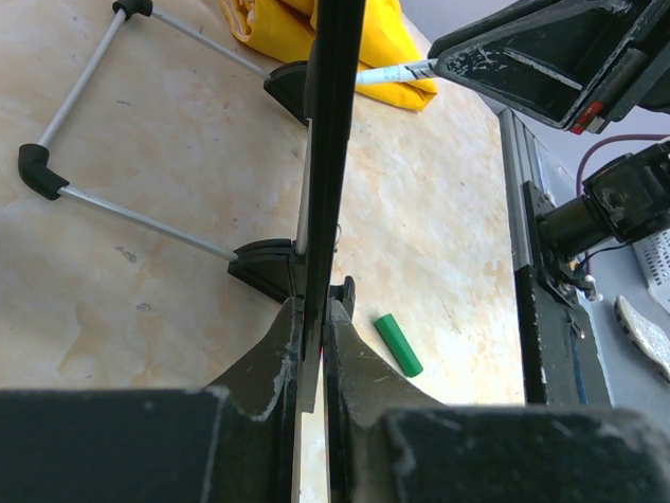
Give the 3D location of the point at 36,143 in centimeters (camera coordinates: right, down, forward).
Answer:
(-13.0, -4.7, 19.1)

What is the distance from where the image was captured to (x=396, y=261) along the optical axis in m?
0.343

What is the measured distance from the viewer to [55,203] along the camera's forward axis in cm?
18.5

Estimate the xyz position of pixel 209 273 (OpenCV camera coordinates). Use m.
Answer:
(-0.062, 0.011, 0.222)

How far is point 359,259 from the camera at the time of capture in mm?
312

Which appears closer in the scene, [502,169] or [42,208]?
[42,208]

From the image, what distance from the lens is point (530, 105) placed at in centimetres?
26.4

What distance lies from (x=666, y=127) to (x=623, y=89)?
0.660 m

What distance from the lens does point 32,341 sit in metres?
0.156

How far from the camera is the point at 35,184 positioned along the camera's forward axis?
178 millimetres

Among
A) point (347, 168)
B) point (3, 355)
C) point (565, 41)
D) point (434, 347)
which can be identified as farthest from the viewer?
point (347, 168)

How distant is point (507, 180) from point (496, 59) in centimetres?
40.3

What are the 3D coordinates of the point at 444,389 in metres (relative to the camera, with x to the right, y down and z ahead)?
(0.073, 0.092, 0.309)

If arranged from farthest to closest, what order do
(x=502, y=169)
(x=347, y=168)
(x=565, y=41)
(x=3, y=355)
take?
(x=502, y=169) → (x=347, y=168) → (x=565, y=41) → (x=3, y=355)

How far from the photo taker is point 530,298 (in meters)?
0.472

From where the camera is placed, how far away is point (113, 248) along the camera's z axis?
194mm

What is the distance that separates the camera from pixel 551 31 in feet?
0.786

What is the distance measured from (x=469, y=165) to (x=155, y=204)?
16.40 inches

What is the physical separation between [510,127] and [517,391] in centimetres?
50.3

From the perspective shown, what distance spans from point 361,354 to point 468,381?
264 mm

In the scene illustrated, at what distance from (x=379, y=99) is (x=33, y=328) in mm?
374

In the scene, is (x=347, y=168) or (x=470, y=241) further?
(x=470, y=241)

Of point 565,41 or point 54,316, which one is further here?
point 565,41
